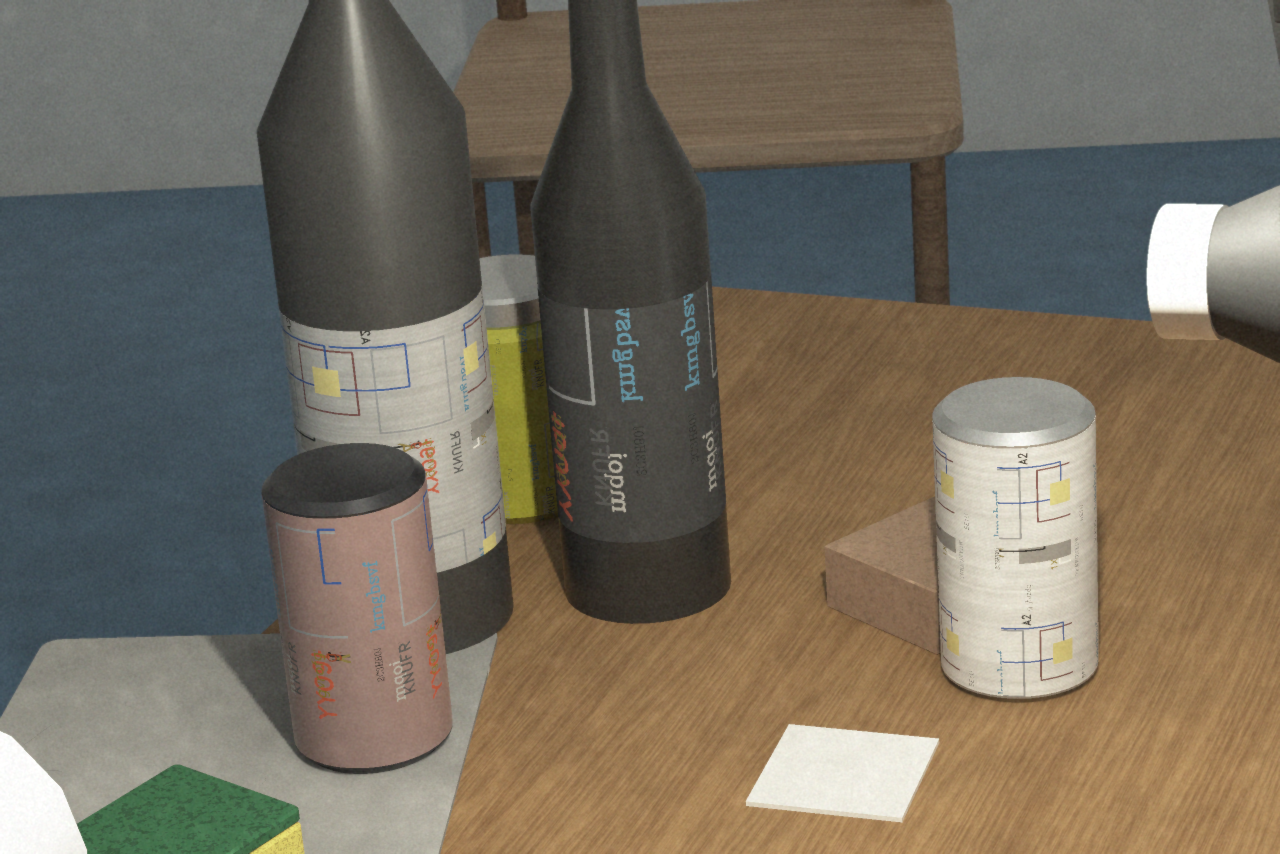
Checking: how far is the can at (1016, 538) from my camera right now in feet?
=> 4.0 feet
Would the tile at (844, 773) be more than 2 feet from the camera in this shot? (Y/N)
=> Y
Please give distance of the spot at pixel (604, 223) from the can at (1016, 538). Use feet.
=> 0.7 feet
